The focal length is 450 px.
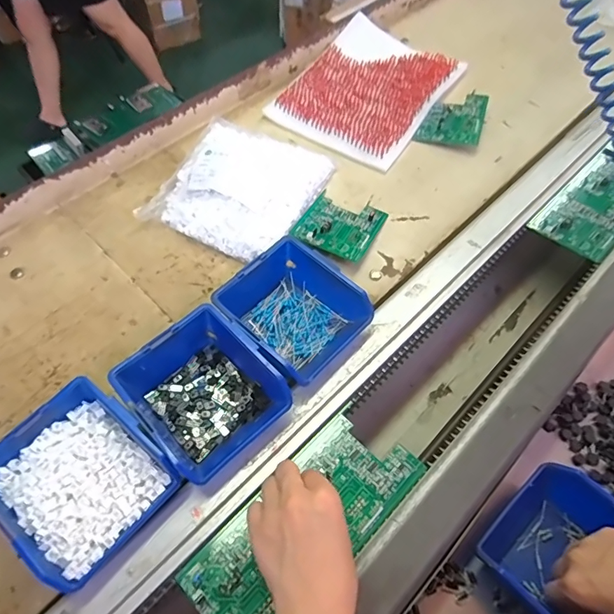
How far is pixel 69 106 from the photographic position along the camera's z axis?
198.9cm

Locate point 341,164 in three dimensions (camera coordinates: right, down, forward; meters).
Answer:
(0.049, -0.203, 0.645)

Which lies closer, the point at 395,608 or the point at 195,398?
the point at 395,608

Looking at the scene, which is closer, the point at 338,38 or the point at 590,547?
the point at 590,547

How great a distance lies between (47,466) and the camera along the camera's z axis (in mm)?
374

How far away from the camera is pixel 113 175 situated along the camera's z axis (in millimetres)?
616

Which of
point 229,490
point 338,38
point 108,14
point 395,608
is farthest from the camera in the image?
point 108,14

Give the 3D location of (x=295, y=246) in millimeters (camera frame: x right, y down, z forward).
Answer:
(-13, -66, 493)

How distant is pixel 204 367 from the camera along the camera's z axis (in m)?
0.472

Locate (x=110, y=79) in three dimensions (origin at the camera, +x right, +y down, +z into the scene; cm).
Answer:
(-90.8, -104.9, 207.0)

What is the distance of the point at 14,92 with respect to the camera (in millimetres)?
2204

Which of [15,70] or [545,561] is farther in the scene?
[15,70]

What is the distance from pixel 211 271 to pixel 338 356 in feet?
0.621

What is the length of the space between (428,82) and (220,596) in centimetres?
74.0

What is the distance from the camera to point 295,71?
29.79 inches

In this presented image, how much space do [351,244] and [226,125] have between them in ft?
0.863

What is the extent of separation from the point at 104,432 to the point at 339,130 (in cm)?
51.7

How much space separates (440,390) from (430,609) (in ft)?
0.791

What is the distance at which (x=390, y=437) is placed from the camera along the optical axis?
539 mm

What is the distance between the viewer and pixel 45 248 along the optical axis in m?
0.548

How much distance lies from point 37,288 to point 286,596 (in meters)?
0.430

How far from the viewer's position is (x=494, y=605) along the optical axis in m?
0.398

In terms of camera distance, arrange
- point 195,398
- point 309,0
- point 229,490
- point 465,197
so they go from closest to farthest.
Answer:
point 229,490
point 195,398
point 465,197
point 309,0
